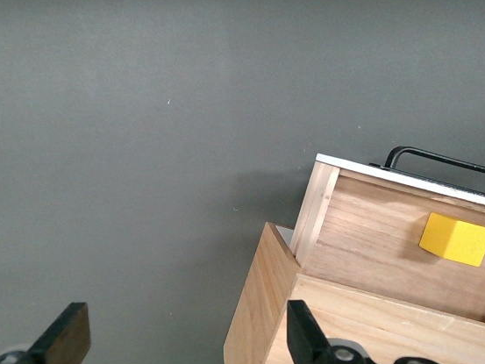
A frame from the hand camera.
Q: Compared with the jaws, is the drawer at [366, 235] on the left or the right? Format: JSON
A: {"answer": "right"}
Q: Compared with the jaws, is the block on the left or the right? Format: JSON
A: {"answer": "right"}
Q: How much farther forward along the tool axis is the block than the fingertips in cm? No need to be exact. Format: JSON
A: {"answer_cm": 24}
